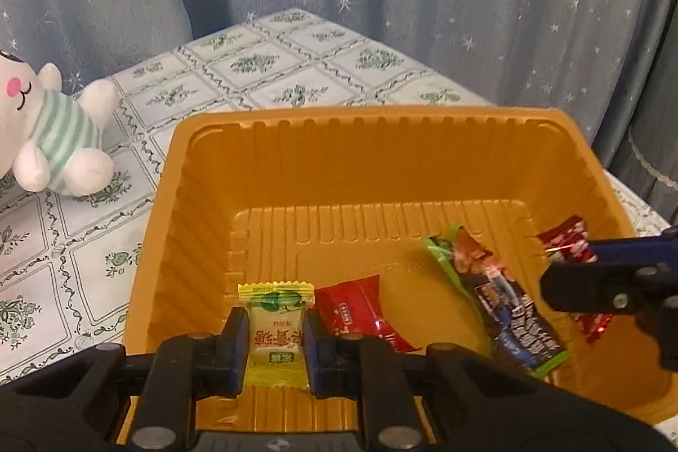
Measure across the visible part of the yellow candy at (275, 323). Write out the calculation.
Physical size ~ 3.9 cm
Opposite edges: (275, 282), (275, 387)
Size in pixels = 387 - 282 = 105 px
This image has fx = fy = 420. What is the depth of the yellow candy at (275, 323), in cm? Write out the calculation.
Distance = focal length * physical size / size in pixels = 420 * 3.9 / 105 = 15.6 cm
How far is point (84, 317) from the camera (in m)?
0.247
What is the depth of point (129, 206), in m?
0.309
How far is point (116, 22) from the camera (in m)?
0.449
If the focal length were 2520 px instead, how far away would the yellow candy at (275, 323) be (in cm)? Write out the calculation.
Distance = focal length * physical size / size in pixels = 2520 * 3.9 / 105 = 93.6 cm
